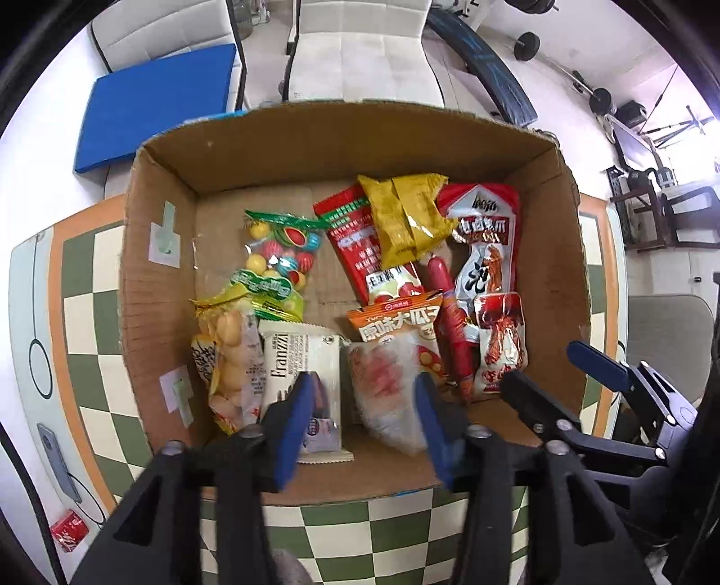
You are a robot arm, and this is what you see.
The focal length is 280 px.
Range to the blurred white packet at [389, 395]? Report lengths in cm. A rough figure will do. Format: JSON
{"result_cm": 19}

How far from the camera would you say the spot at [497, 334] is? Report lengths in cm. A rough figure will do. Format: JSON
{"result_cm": 24}

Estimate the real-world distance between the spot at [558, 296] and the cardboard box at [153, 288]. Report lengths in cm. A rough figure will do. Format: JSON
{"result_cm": 32}

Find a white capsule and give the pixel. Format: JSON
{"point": null}

